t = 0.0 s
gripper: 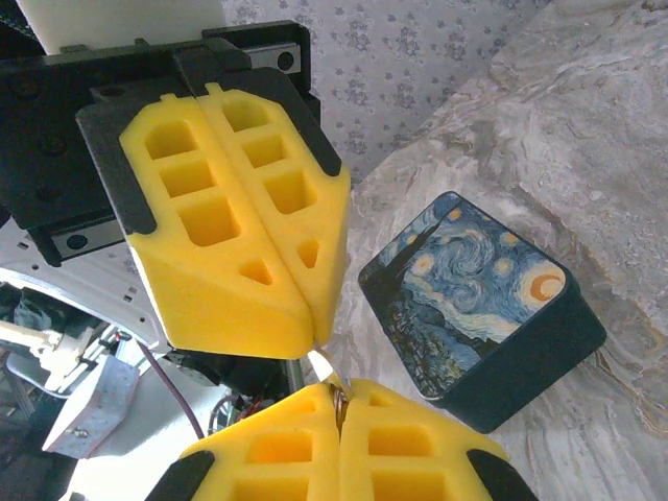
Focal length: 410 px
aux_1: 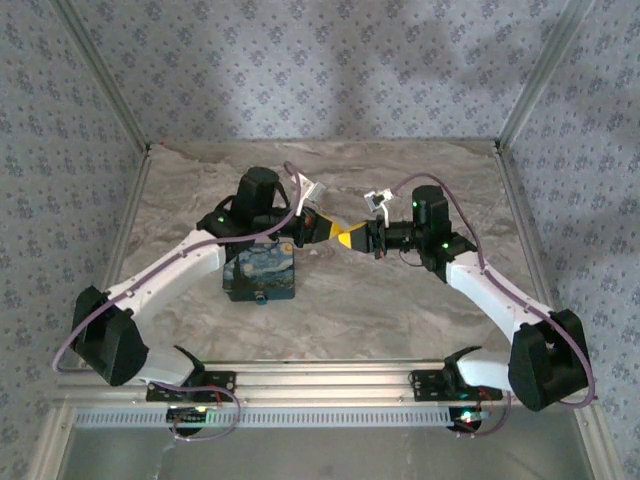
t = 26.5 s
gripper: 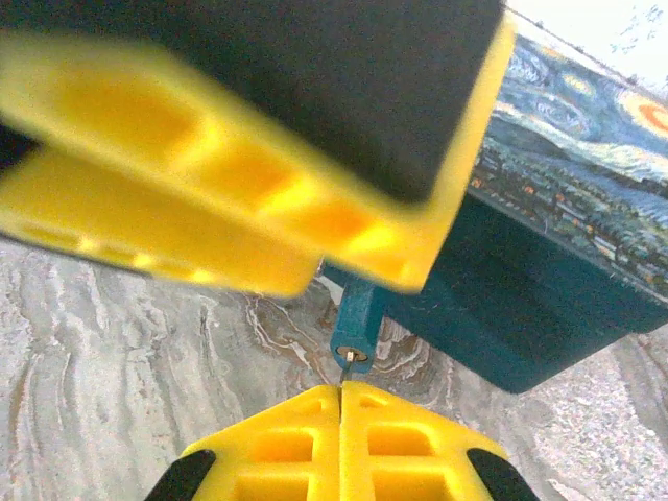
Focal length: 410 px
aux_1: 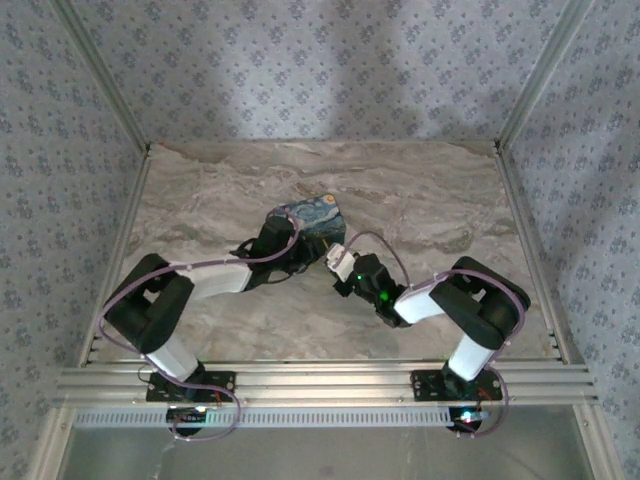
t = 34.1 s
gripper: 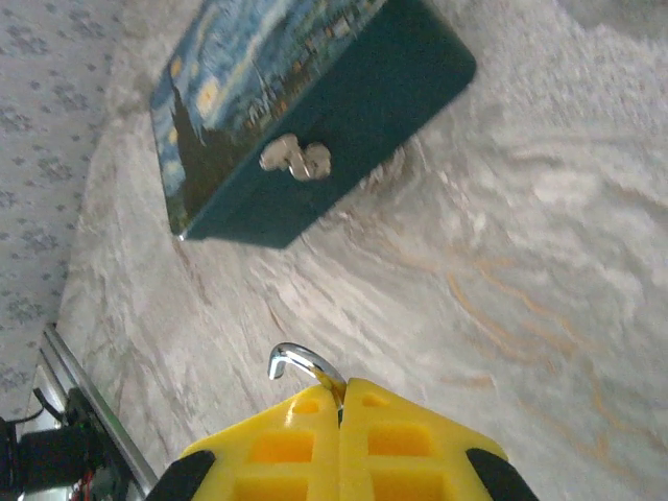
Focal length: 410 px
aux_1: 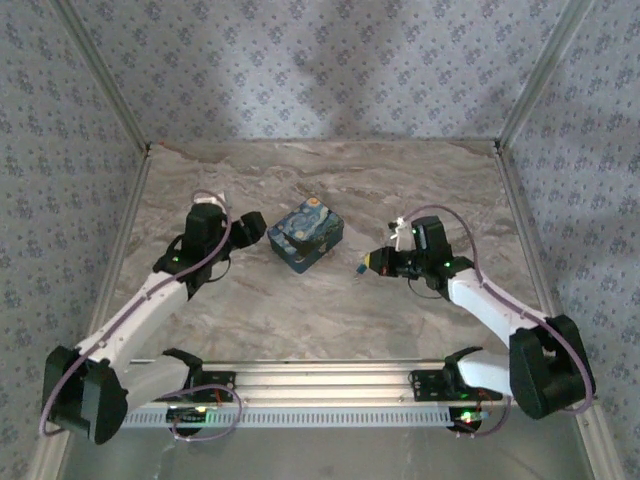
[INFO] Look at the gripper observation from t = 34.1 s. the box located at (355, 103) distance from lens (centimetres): 18.4
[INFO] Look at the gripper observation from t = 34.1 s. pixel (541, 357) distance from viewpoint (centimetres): 16.2
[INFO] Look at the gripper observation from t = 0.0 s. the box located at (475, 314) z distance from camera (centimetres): 28.8
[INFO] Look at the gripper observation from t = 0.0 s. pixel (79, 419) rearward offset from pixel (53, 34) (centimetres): 63.8
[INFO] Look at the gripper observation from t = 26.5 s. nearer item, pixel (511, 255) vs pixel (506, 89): pixel (511, 255)
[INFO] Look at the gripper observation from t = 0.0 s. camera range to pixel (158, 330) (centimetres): 43.4
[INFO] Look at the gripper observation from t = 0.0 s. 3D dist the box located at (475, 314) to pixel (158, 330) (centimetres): 32.6
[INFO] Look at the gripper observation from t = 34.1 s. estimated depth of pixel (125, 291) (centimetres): 45.8
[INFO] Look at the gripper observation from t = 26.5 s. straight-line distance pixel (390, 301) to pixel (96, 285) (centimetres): 10.9
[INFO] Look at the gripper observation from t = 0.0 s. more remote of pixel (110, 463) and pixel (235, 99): pixel (110, 463)
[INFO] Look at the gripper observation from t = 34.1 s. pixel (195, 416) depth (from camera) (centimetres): 32.7
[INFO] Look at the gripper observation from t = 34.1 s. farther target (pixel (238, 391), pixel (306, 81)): pixel (238, 391)
